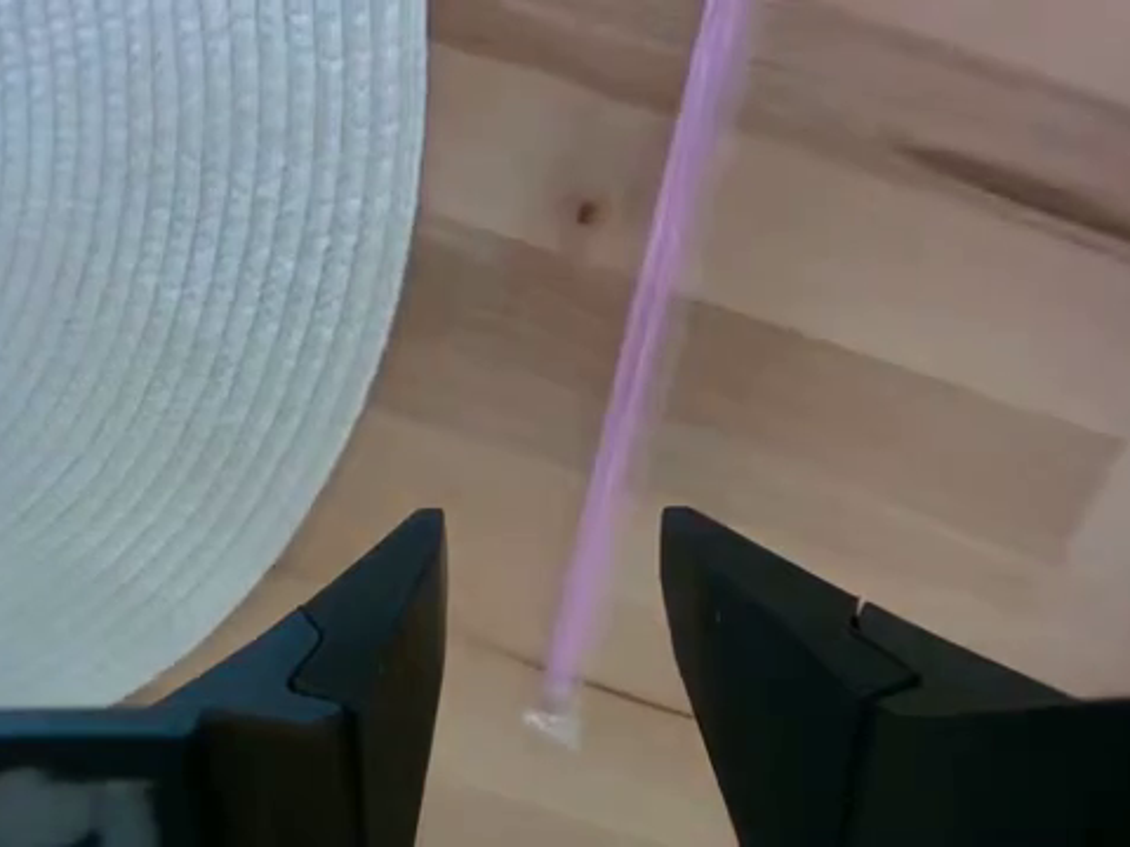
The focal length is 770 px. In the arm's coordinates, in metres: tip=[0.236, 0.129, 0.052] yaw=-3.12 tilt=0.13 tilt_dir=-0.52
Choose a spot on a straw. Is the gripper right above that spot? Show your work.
Straw: at (632, 403)
Where the gripper would land: (577, 420)
Error right in the picture ~ 0.012 m
Error up in the picture ~ 0.004 m
Picture right, in the arm's axes = (cos(yaw), sin(yaw)) = (cos(-3.12), sin(-3.12)) = (-1.000, -0.022)
Picture up, in the arm's axes = (-sin(yaw), cos(yaw)) = (0.022, -1.000)
Move = error right * picture right + error up * picture up = 0.012 * (-1.000, -0.022) + 0.004 * (0.022, -1.000) = (-0.012, -0.004) m
Goal = tip + move = (0.236, 0.129) + (-0.012, -0.004) = (0.224, 0.125) m
Length of the move = sqrt((-0.012)**2 + (-0.004)**2) = 0.013 m
Lined up (within 0.02 m)? 0.013 < 0.02, so yes
